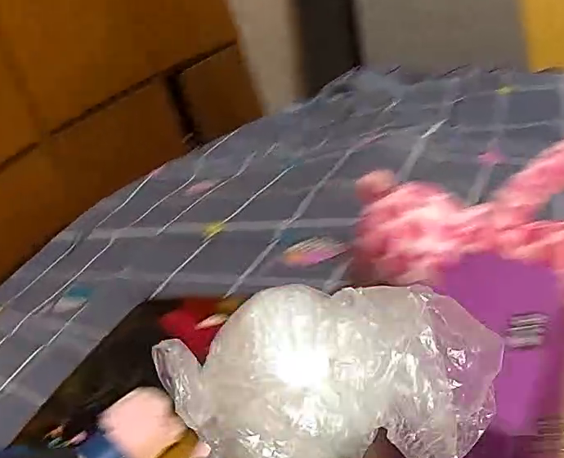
Measure the straight-line distance from the surface at <480, 132> to the purple box @ <528, 375>. Report lengths in mm.
Answer:
598 mm
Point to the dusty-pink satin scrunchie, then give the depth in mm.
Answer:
I can't tell, because I don't see any dusty-pink satin scrunchie.
closer one? the surface at <31, 387> / the surface at <6, 314>
Answer:
the surface at <31, 387>
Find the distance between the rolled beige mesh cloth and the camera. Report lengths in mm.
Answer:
I don't see any rolled beige mesh cloth in this image.
